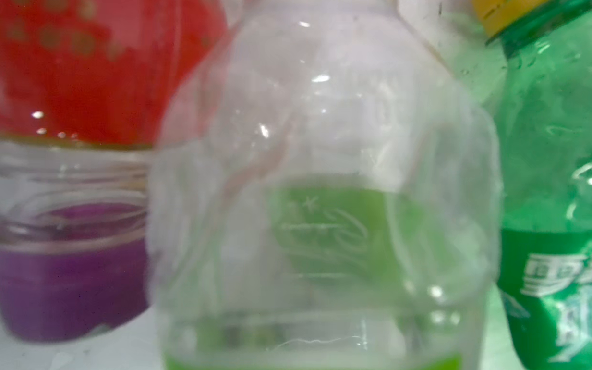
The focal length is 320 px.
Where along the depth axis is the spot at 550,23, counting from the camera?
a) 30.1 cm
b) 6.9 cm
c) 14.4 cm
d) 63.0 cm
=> b
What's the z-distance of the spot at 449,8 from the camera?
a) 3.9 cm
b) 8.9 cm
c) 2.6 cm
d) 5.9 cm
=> b
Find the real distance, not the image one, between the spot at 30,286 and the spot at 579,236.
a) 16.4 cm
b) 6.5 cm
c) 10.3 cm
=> c
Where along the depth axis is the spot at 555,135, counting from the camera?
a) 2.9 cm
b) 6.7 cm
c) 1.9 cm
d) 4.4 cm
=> b
